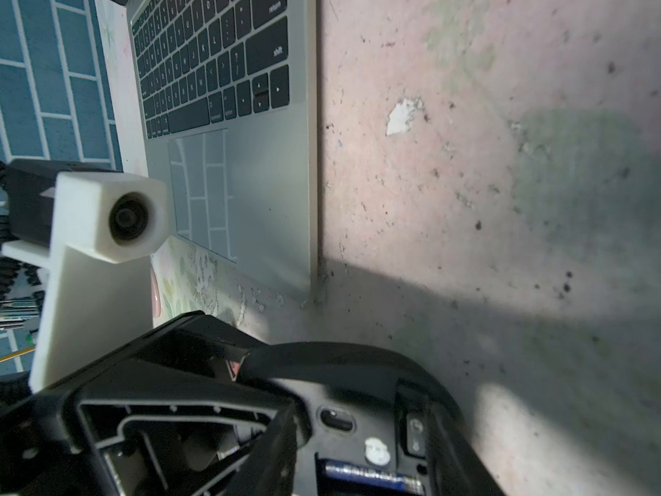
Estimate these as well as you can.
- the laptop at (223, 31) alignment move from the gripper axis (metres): 0.079 to the left, 0.116 up
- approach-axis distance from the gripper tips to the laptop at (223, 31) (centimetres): 14.9
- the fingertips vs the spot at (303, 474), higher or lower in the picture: higher
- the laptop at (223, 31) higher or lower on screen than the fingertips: higher
